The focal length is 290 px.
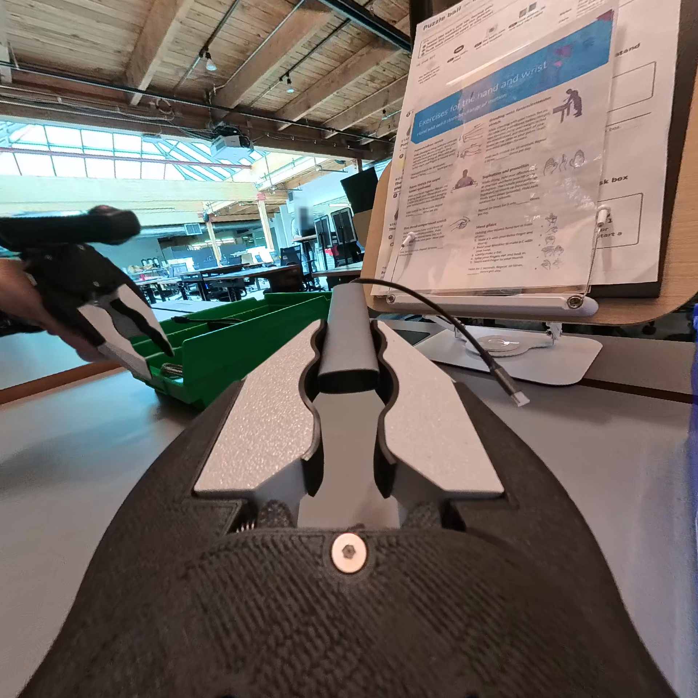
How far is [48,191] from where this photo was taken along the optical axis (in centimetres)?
489.9

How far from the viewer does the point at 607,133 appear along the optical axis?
0.888 feet

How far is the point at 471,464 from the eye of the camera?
0.225ft

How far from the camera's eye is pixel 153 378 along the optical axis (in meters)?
0.402

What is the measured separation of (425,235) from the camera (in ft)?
1.240

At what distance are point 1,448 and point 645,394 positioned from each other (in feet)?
2.425

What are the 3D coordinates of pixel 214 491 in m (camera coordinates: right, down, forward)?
(-0.029, 0.031, 0.063)

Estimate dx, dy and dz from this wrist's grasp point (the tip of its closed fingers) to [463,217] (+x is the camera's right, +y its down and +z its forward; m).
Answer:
(0.136, -0.142, 0.197)

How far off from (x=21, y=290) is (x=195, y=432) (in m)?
0.362

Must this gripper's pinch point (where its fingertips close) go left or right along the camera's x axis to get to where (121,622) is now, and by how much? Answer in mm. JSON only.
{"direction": "left", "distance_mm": 33}

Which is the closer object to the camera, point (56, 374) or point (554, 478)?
point (554, 478)

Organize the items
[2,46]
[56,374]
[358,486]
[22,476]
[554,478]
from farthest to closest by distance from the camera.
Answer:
[2,46] → [56,374] → [22,476] → [358,486] → [554,478]

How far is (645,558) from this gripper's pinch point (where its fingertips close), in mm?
202

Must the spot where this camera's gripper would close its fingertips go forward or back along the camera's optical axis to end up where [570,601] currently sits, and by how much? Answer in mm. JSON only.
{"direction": "back", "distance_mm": 105}

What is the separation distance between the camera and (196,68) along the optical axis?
4.016 metres

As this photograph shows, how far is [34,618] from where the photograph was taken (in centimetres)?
17.2

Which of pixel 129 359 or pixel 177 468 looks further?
pixel 129 359

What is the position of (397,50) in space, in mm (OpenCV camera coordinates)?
(648, -3956, 3884)

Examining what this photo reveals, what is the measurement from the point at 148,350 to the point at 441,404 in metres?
0.498

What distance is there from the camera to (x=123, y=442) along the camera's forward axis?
0.343 metres

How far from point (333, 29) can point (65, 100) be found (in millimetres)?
3454

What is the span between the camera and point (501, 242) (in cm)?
31.6

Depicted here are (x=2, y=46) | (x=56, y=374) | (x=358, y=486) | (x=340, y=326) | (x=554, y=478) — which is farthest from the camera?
(x=2, y=46)

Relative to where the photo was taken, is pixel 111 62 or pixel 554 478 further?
pixel 111 62

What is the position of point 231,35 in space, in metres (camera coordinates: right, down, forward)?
(-1.424, -3.802, 3.547)

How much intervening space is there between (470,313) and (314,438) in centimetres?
30.3

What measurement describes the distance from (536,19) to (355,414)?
1.629ft
